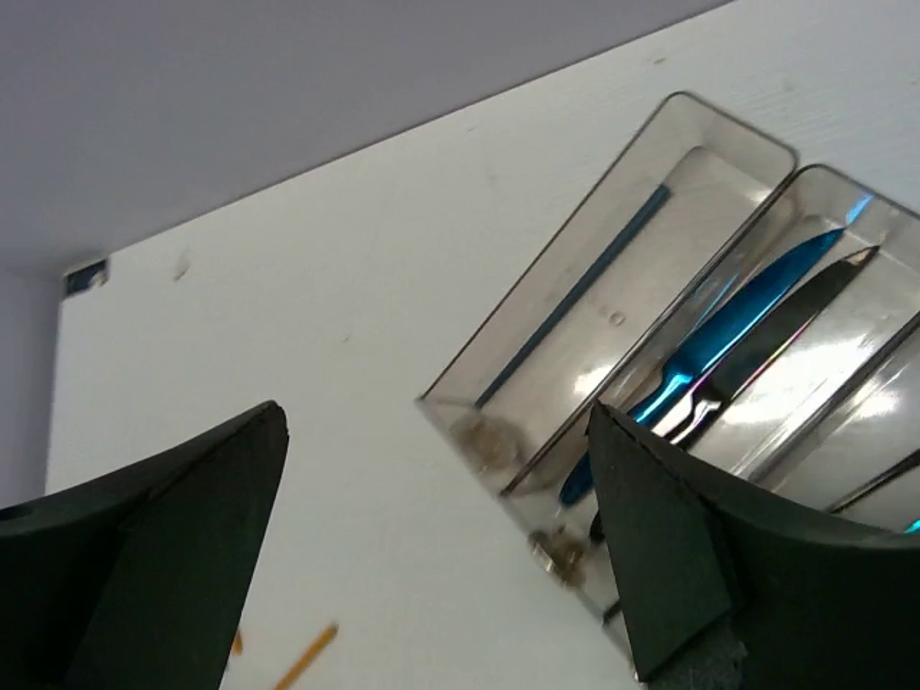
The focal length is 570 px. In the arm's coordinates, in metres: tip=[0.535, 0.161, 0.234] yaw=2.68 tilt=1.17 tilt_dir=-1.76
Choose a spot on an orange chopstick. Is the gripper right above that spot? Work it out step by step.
Orange chopstick: pixel (308, 657)
Spot straight below the gripper: (649, 445)
Offset right in the picture ≈ -0.274 m
Offset up in the picture ≈ -0.164 m
Picture right, in the arm's axes = (cos(yaw), sin(yaw)) = (cos(2.68), sin(2.68)) = (-0.895, 0.445)
Picture up, in the arm's axes = (-sin(yaw), cos(yaw)) = (-0.445, -0.895)
Move = offset right × picture right + offset up × picture up = -0.274 × (-0.895, 0.445) + (-0.164) × (-0.445, -0.895) = (0.318, 0.025) m
Target = tip + move = (0.535, 0.161) + (0.318, 0.025) = (0.853, 0.186) m
Length of the move = √(0.318² + 0.025²) = 0.319 m
Lined up (within 0.02 m)? 0.319 ≥ 0.02, so no
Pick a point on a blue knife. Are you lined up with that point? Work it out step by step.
Blue knife: pixel (752, 302)
Spot straight below the gripper: (649, 445)
Offset right in the picture ≈ 0.062 m
Offset up in the picture ≈ 0.078 m
Picture right, in the arm's axes = (cos(yaw), sin(yaw)) = (cos(2.68), sin(2.68)) = (-0.895, 0.445)
Picture up, in the arm's axes = (-sin(yaw), cos(yaw)) = (-0.445, -0.895)
Move = offset right × picture right + offset up × picture up = 0.062 × (-0.895, 0.445) + 0.078 × (-0.445, -0.895) = (-0.090, -0.042) m
Target = tip + move = (0.535, 0.161) + (-0.090, -0.042) = (0.445, 0.119) m
Length of the move = √((-0.090)² + (-0.042)²) = 0.099 m
Lined up (within 0.02 m)? 0.099 ≥ 0.02, so no
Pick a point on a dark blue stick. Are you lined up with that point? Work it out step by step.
Dark blue stick: pixel (653, 204)
Spot straight below the gripper: (649, 445)
Offset right in the picture ≈ 0.012 m
Offset up in the picture ≈ 0.148 m
Picture right, in the arm's axes = (cos(yaw), sin(yaw)) = (cos(2.68), sin(2.68)) = (-0.895, 0.445)
Picture up, in the arm's axes = (-sin(yaw), cos(yaw)) = (-0.445, -0.895)
Move = offset right × picture right + offset up × picture up = 0.012 × (-0.895, 0.445) + 0.148 × (-0.445, -0.895) = (-0.077, -0.127) m
Target = tip + move = (0.535, 0.161) + (-0.077, -0.127) = (0.458, 0.034) m
Length of the move = √((-0.077)² + (-0.127)²) = 0.149 m
Lined up (within 0.02 m)? 0.149 ≥ 0.02, so no
